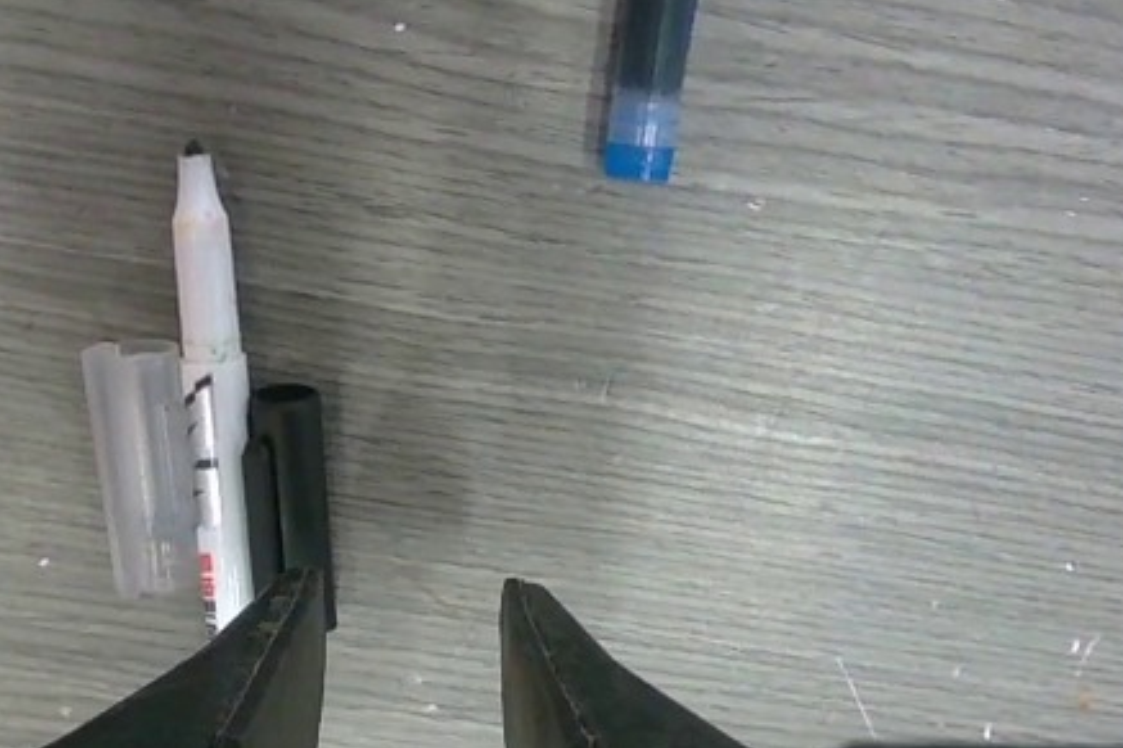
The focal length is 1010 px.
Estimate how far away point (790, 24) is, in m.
0.14
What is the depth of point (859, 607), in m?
0.18
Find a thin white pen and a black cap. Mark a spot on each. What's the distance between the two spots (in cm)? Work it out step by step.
Thin white pen: pixel (206, 294), depth ~ 14.6 cm
Black cap: pixel (286, 487), depth ~ 15.6 cm
Gap in the image plane ~ 3.0 cm
Depth gap = 15.6 - 14.6 = 1.0 cm
Straight-line distance = sqrt(gap in the image plane**2 + depth gap**2) = sqrt(3.0**2 + 1.0**2) = 3.2 cm
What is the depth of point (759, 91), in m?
0.14
